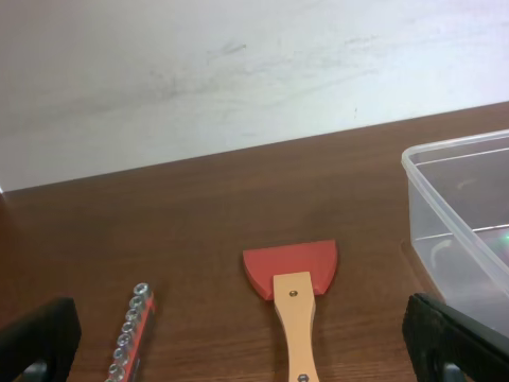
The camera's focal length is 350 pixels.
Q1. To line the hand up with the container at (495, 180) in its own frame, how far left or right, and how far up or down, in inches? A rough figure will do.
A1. 9 inches right / 2 inches down

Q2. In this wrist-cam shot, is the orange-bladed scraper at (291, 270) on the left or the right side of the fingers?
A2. Right

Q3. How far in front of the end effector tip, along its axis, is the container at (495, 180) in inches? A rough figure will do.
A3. 8 inches

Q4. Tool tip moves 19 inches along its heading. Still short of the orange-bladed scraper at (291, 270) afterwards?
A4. Nope

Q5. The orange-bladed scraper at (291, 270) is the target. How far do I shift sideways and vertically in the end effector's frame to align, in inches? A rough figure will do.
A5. 2 inches right / 6 inches down

